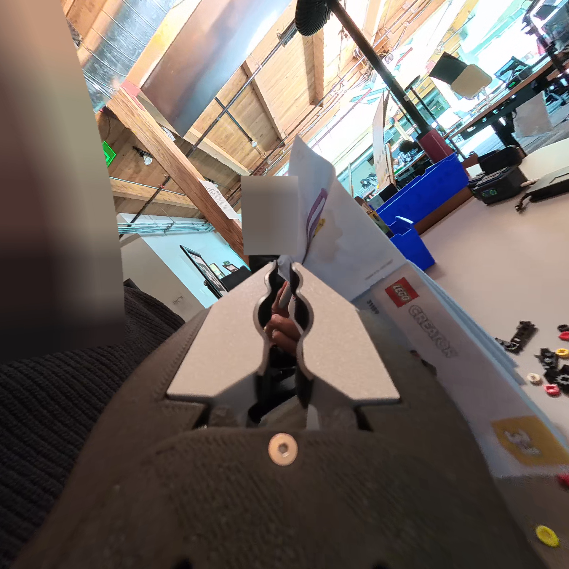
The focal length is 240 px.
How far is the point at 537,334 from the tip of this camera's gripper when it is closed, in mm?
266

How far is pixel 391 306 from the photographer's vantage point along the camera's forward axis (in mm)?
149

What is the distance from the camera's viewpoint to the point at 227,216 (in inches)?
78.48

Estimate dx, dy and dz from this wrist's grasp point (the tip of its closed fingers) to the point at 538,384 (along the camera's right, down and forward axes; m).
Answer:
(0.209, 0.097, 0.044)

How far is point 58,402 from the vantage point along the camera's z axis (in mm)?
200

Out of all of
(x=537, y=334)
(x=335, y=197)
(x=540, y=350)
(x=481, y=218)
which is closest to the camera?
(x=335, y=197)

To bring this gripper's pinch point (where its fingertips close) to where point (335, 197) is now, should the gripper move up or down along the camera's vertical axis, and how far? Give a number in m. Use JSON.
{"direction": "up", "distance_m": 0.037}

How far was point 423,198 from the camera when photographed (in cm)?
74.4

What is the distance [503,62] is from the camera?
3.994m

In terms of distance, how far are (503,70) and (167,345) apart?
17.682 feet

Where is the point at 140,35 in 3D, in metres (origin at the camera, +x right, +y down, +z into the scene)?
(-0.949, -1.640, 1.574)

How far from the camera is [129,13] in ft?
4.836

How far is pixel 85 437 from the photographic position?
201 millimetres

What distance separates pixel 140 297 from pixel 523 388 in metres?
0.476

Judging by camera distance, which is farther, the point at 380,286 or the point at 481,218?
the point at 481,218

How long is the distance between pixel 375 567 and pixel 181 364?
0.061 metres

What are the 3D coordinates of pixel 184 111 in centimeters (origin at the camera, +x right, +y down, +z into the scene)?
(-88.6, -153.2, 211.5)

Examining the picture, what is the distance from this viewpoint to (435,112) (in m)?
4.835

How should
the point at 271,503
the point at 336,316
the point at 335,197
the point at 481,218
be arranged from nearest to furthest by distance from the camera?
the point at 271,503, the point at 336,316, the point at 335,197, the point at 481,218

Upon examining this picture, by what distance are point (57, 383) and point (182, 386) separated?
0.228m

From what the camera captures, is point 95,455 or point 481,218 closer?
point 95,455

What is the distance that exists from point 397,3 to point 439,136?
665.9 centimetres

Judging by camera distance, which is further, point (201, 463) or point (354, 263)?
point (354, 263)

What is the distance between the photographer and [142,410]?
0.060 m

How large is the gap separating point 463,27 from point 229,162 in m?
5.257

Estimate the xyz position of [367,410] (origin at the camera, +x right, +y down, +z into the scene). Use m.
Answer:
(0.021, 0.032, 0.061)

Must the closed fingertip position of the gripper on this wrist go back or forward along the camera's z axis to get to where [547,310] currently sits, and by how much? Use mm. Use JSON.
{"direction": "forward", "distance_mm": 93}
